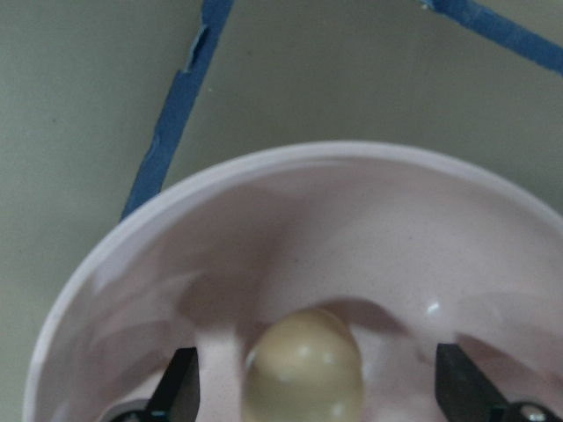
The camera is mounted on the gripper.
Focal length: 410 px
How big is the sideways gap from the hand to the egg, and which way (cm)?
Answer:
Left: 0.5 cm.
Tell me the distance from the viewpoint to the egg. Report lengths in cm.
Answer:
14.3 cm.
